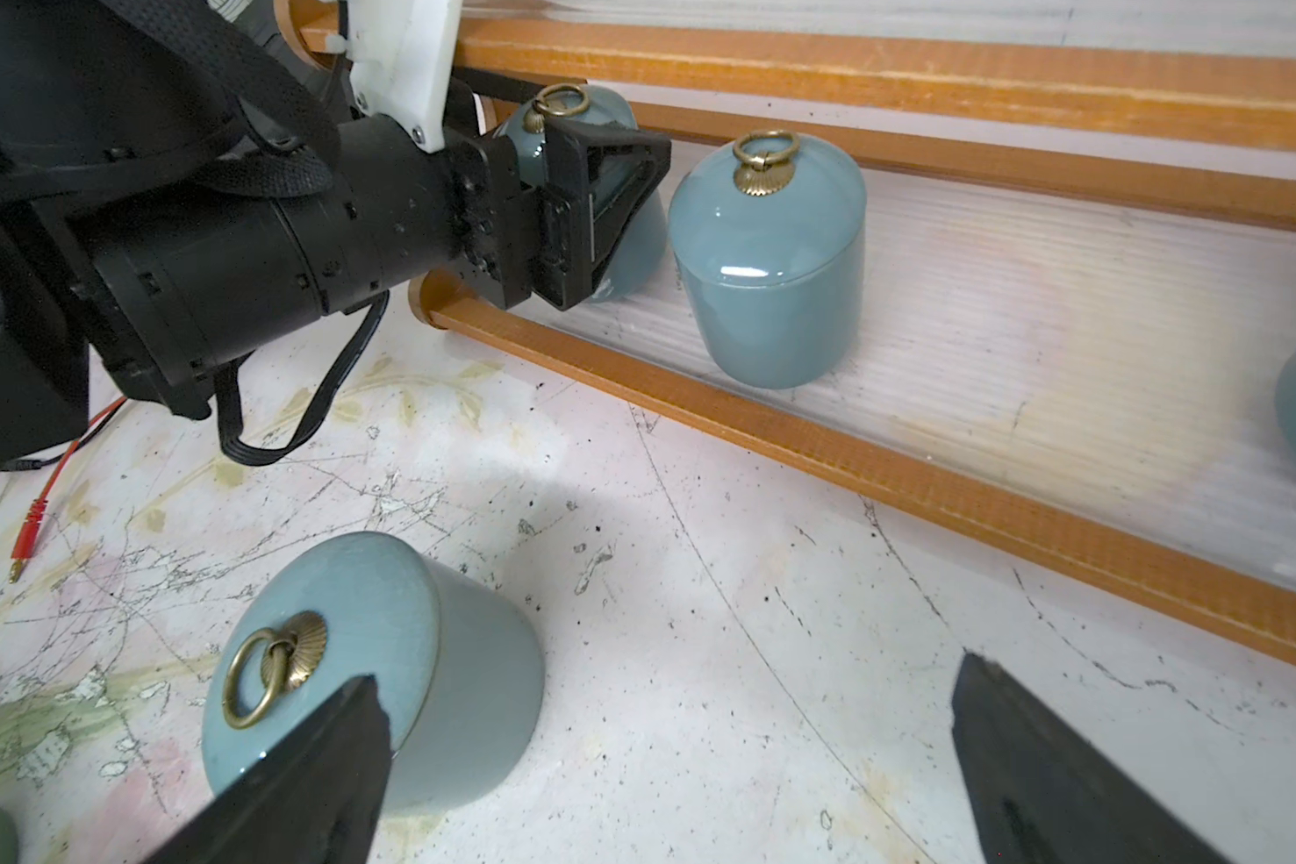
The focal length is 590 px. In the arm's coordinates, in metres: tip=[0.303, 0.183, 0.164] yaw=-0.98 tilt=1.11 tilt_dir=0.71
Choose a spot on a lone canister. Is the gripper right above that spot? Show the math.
Lone canister: pixel (469, 653)
Spot straight below the gripper: (767, 772)
Offset right in the picture ≈ -0.091 m
Offset up in the picture ≈ 0.029 m
Picture right, in the arm's axes = (cos(yaw), sin(yaw)) = (cos(-0.98), sin(-0.98)) = (0.557, -0.830)
Picture up, in the arm's axes = (-sin(yaw), cos(yaw)) = (0.830, 0.557)
Move = offset right * picture right + offset up * picture up = -0.091 * (0.557, -0.830) + 0.029 * (0.830, 0.557) = (-0.027, 0.092) m
Goal = tip + move = (0.303, 0.183) + (-0.027, 0.092) = (0.276, 0.275) m
Length of the move = sqrt((-0.027)^2 + 0.092^2) = 0.096 m
Lined up (within 0.02 m)? 0.096 >= 0.02, so no
